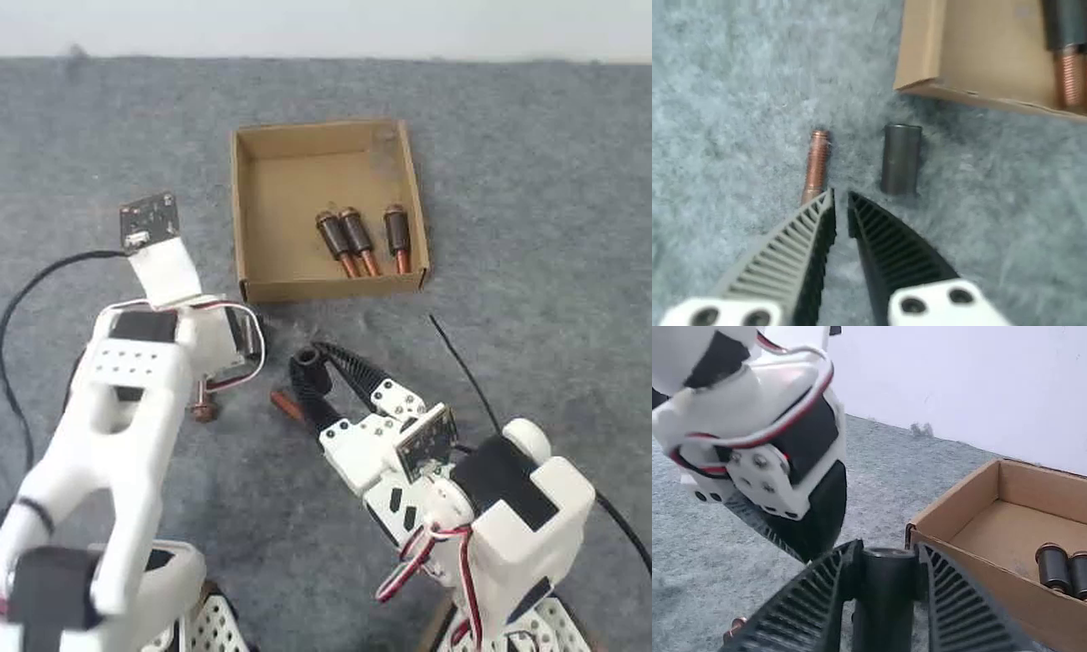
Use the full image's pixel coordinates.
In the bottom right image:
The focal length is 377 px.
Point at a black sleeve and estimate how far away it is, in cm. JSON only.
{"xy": [882, 608], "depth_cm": 12.1}
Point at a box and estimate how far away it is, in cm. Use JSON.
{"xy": [968, 511], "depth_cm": 31.9}
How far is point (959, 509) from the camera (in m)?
0.304
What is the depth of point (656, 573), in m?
0.258
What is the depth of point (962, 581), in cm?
10.4
